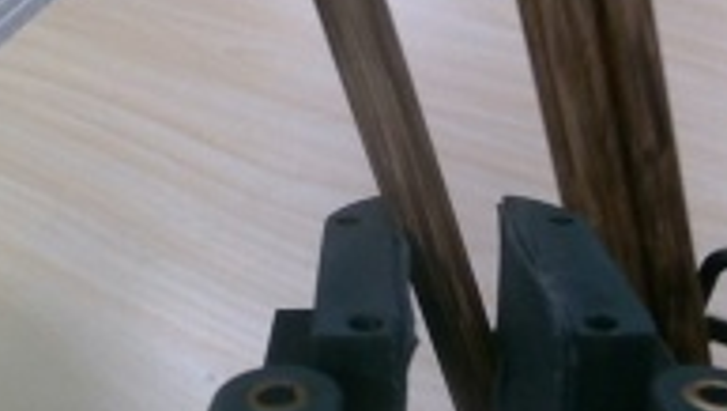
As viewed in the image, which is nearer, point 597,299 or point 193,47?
point 597,299

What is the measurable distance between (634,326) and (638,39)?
2.03 inches

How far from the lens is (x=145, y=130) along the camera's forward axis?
0.354 meters

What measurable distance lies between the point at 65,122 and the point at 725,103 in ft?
0.918

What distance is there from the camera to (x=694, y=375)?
0.244 feet

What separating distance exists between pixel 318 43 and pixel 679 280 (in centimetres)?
29.3

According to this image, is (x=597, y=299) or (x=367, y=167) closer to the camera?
(x=597, y=299)

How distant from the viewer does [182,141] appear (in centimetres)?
34.7

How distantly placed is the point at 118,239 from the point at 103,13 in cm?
14.6

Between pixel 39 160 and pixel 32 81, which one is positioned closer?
pixel 39 160

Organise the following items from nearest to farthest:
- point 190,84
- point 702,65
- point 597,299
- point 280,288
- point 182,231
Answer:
point 597,299, point 280,288, point 182,231, point 702,65, point 190,84

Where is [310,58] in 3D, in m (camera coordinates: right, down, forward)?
(-0.024, -0.066, 0.372)

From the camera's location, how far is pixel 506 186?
31.4 centimetres

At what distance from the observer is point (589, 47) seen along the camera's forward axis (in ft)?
0.378

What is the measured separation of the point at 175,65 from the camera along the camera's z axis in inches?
14.88

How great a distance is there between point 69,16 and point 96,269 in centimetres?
16.1

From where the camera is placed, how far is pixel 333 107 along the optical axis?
351 millimetres

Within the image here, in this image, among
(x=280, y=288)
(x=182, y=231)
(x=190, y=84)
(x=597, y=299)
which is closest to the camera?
(x=597, y=299)

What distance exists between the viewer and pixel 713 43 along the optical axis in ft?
1.153

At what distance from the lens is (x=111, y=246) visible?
0.316 metres

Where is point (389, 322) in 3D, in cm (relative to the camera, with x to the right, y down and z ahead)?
(0.3, 1.1, 7.9)

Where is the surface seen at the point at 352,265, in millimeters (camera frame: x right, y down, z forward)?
(-1, 7, 91)

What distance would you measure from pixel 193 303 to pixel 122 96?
12.2 centimetres
